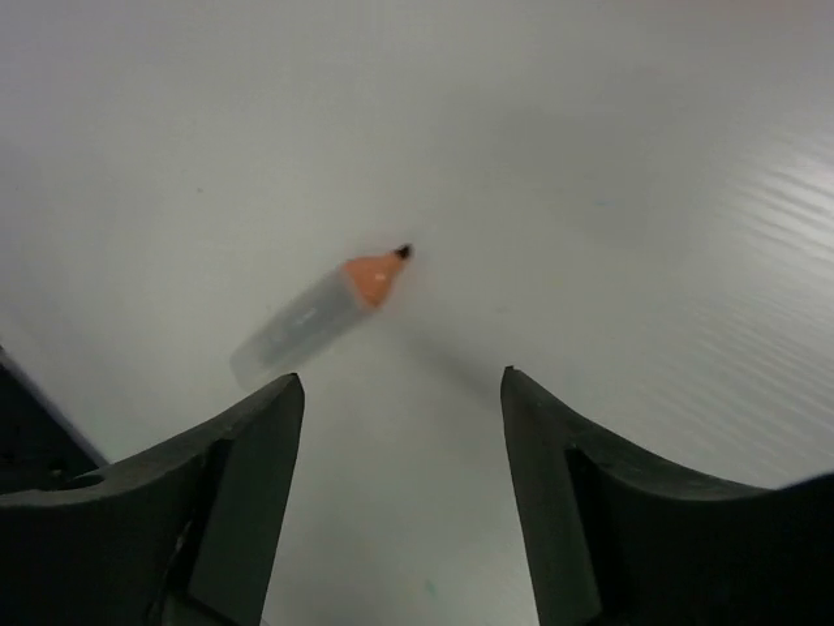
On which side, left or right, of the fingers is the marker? Left
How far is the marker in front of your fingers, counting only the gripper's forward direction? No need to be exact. 7 cm
